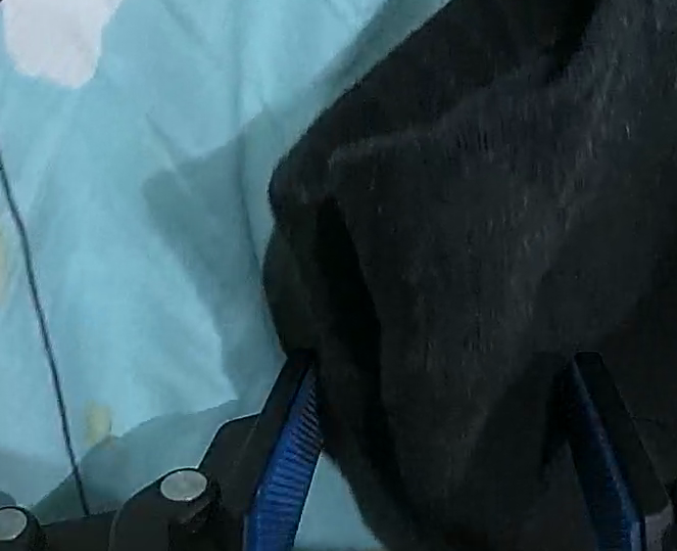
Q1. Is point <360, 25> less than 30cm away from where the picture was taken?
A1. yes

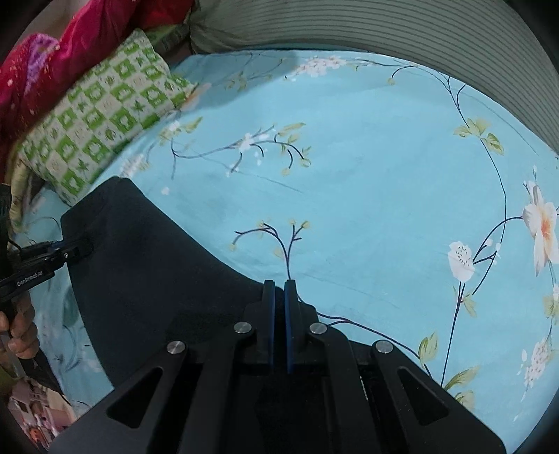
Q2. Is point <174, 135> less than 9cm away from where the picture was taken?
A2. no

